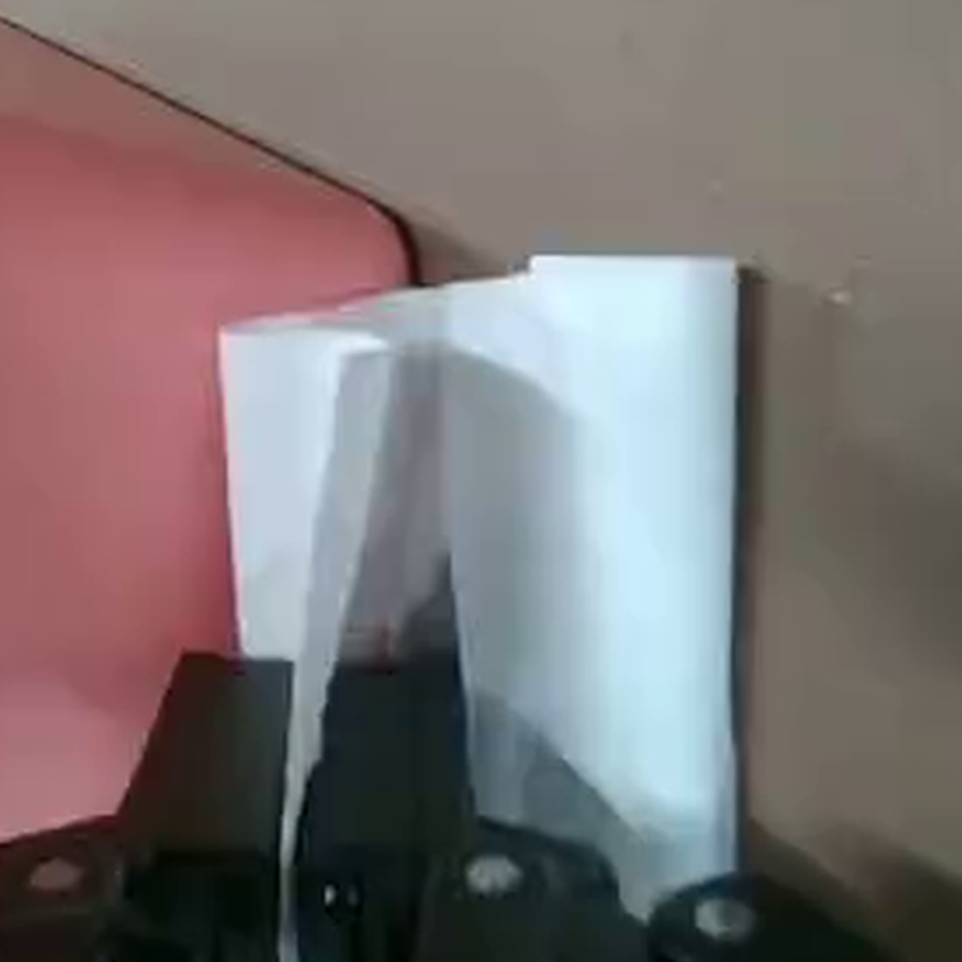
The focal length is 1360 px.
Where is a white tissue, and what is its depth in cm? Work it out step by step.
Location: (529, 425)
Endpoints: (239, 582), (732, 582)
Apparent size = 732 - 239 = 493 px
Real size ≈ 5.5 cm
Distance = focal length · real size / apparent size = 1360 · 5.5 / 493 = 15.2 cm
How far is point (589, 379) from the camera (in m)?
0.156
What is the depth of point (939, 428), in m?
0.130
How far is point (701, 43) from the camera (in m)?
0.156
